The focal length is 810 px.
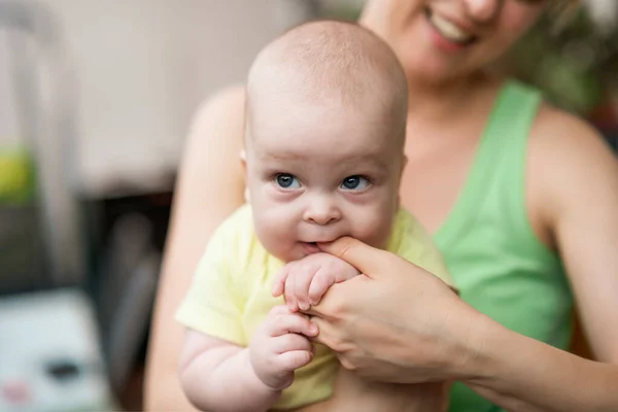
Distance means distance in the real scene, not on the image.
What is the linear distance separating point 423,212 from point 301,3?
258 cm

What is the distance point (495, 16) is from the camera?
1.08m

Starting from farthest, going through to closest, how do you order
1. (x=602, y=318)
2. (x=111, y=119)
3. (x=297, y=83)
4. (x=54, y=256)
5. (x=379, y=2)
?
(x=111, y=119) → (x=54, y=256) → (x=379, y=2) → (x=602, y=318) → (x=297, y=83)

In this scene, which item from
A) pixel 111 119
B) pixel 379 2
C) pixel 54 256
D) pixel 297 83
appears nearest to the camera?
pixel 297 83

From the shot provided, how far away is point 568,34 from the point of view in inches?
102

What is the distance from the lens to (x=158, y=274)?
2.22 m

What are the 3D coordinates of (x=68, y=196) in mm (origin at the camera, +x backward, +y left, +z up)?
(-2752, 813, 33)

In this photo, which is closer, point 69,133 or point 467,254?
point 467,254

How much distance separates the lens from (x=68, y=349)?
2209 mm

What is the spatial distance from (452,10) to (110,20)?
305 centimetres

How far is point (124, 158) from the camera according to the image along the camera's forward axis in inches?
154

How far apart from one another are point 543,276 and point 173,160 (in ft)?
10.1

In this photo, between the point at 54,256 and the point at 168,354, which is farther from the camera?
the point at 54,256

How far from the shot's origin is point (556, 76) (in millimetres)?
2635

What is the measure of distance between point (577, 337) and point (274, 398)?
59cm

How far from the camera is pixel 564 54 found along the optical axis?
263cm

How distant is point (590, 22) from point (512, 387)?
79.9 inches

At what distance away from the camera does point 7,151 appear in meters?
3.04

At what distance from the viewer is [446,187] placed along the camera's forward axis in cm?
109

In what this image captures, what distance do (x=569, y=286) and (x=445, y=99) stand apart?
0.31 m

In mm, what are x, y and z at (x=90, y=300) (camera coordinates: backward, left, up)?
(-2746, 738, -318)

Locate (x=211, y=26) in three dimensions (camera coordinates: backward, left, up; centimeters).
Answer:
(-393, 47, 87)

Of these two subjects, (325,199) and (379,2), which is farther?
(379,2)
